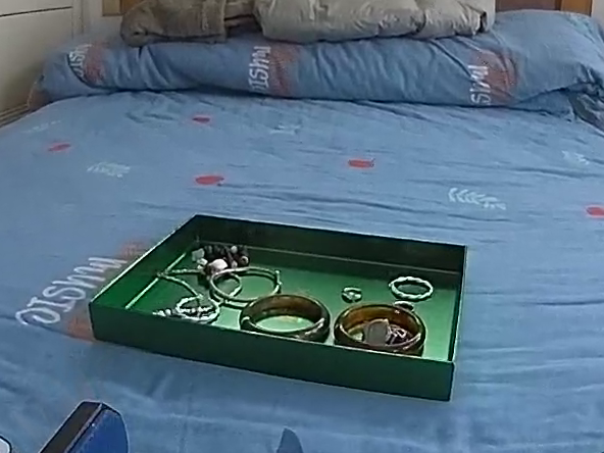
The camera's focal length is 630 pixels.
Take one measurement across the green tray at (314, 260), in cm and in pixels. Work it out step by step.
Real span ≈ 31.2 cm
Edge pixels: (109, 282), (457, 323)
Span in the image = √((457 − 109)² + (323 − 282)²) = 350 px
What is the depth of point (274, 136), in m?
1.172
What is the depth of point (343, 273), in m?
0.625
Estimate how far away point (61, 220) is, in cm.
71.4
